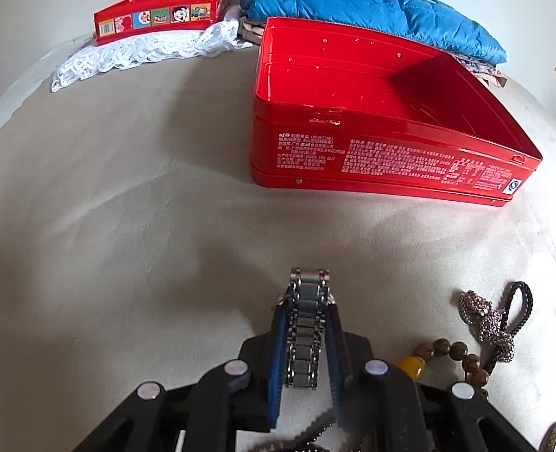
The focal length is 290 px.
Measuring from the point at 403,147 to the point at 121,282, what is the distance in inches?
7.66

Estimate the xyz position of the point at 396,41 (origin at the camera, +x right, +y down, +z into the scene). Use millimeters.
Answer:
(146, -246, 292)

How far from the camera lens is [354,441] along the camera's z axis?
0.108 metres

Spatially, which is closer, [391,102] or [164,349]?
[164,349]

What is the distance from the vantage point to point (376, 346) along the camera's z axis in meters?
0.138

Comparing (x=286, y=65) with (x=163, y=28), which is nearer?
(x=286, y=65)

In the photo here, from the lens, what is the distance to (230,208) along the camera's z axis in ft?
0.610

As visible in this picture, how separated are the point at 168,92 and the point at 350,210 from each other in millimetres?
237

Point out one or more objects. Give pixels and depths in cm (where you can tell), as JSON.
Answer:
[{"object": "red tin", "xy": [392, 127], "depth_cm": 15.5}, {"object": "bed", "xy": [118, 219], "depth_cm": 17.5}, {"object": "metal link bracelet", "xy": [305, 331]}]

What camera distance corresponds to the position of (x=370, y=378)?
0.069 m

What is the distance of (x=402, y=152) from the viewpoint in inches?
6.71

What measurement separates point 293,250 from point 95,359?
0.135 m

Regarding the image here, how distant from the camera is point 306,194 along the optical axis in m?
0.198

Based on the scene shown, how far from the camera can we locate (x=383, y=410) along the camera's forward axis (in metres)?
0.057

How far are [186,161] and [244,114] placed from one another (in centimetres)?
7.8

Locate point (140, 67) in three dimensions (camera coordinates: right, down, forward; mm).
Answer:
(-198, -224, 324)

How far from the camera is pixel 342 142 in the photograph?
0.548ft

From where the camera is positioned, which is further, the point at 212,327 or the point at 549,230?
the point at 549,230
